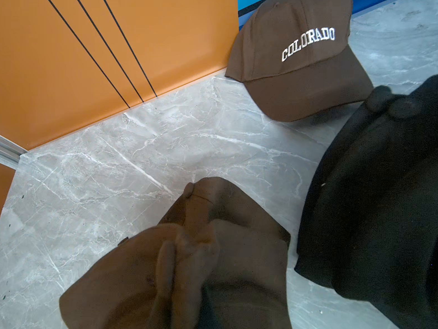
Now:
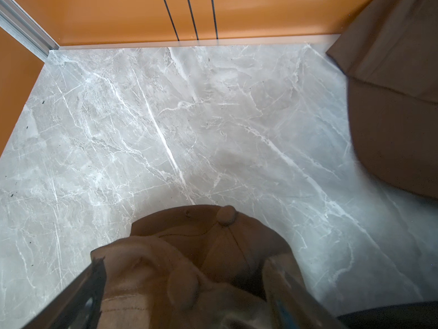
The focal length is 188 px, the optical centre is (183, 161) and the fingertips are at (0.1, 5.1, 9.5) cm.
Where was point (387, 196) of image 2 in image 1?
[296, 130]
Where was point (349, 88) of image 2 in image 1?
[246, 87]
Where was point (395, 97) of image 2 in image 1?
[269, 79]
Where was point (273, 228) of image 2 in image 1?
[244, 184]
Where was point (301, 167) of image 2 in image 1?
[243, 140]
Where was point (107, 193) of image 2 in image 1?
[108, 236]
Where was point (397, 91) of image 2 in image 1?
[268, 76]
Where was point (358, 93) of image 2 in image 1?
[251, 87]
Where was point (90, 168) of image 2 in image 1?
[86, 225]
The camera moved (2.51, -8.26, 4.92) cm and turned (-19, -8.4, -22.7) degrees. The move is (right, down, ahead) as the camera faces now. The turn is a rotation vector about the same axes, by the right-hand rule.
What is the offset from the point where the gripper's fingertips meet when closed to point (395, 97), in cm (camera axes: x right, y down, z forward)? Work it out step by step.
Same point in image 1: (269, 79)
Lens distortion: small, but non-square pixels can throw off triangulation
Estimated depth ≈ 18.8 cm
Right of the camera ≈ 21.3 cm
Down from the camera ≈ -6.0 cm
From the fingertips = (right, down, depth) − fingertips = (21.3, -6.0, 18.8) − (0.1, 5.1, 9.5) = (21.2, -11.1, 9.3) cm
Is that point where the fingertips would close? no
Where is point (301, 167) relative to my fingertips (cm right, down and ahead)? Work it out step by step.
Same point in image 1: (243, 140)
Lens distortion: small
Corrected for the turn = (243, 140) rotated by (19, 8.4, 22.7) degrees = (298, 106)
Parallax in y = 106 − 167 = -61 px
Pixels from centre = 106 − 161 = -55 px
Depth = (focal length × move down − pixels from centre × move ahead) ÷ parallax = (188 × (-8.26) − (-55) × 4.92) ÷ (-61) = (-1552.88 − (-270.6)) ÷ (-61) = -1282.28 ÷ (-61) = 21.0 cm
Right of the camera = (x − centre x) × depth ÷ focal length = (301 − 183) × 21.0 ÷ 188 = 13.2 cm
Down from the camera = (y − centre y) × depth ÷ focal length = (167 − 161) × 21.0 ÷ 188 = 0.7 cm
From the fingertips = (right, down, depth) − fingertips = (13.2, 0.7, 21.0) − (0.1, 5.1, 9.5) = (13.1, -4.4, 11.5) cm
Is that point where the fingertips would close? no
